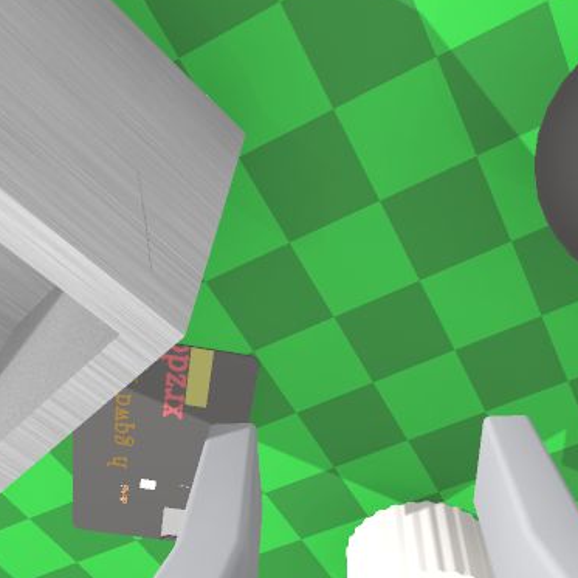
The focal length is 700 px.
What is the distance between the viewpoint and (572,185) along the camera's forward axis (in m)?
0.132

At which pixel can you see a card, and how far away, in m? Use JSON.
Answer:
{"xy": [157, 440], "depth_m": 0.224}

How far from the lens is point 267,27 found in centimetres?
16.0

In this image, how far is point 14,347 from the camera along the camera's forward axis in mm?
171

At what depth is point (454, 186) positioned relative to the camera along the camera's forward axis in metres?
0.177

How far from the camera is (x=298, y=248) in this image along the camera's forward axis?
18.8 centimetres

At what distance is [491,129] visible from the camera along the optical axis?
169mm

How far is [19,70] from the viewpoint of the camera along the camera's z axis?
0.358ft

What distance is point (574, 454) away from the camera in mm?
221
